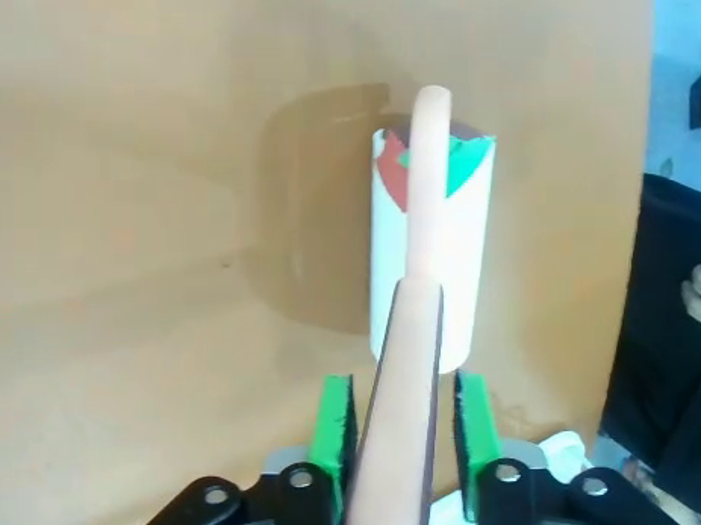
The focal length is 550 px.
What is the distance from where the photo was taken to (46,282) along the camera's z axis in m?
0.193

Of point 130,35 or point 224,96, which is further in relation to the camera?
point 224,96

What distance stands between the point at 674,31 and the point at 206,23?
1652mm

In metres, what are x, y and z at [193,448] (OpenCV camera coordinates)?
(-0.080, 0.093, 0.258)

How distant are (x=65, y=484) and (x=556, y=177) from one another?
0.999 feet

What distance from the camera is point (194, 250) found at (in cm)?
21.6

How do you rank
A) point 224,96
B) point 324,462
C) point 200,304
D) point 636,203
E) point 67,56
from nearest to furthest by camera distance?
point 324,462 < point 67,56 < point 224,96 < point 200,304 < point 636,203

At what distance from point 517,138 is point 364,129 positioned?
85mm

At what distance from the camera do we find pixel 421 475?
114 millimetres

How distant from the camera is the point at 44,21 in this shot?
153 mm

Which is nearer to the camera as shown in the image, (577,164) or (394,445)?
(394,445)

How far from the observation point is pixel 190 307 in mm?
226

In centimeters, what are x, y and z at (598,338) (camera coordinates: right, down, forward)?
(18.2, 5.6, 37.2)

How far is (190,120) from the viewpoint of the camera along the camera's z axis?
192mm

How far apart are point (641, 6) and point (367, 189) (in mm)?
191

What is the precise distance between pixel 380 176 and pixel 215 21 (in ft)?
0.282

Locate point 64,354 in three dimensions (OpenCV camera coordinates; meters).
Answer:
(-0.121, 0.038, 0.208)

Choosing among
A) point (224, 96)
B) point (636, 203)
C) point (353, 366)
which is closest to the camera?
point (224, 96)

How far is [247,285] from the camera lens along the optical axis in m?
0.233

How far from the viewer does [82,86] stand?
17.0 centimetres

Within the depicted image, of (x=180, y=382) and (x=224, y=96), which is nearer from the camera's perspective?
(x=224, y=96)

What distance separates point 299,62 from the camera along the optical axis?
0.656 feet

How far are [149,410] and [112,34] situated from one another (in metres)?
0.163
